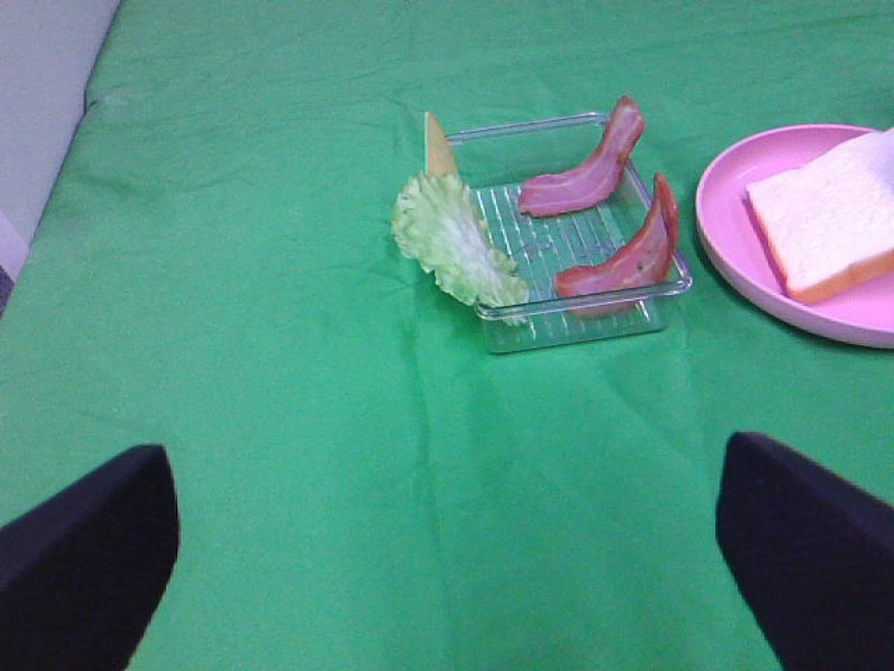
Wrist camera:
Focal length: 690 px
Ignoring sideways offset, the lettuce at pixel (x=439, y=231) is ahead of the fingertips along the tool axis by 32.4 centimeters.
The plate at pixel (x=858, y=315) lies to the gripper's right.
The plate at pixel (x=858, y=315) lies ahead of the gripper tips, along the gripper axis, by 31.1 centimeters.
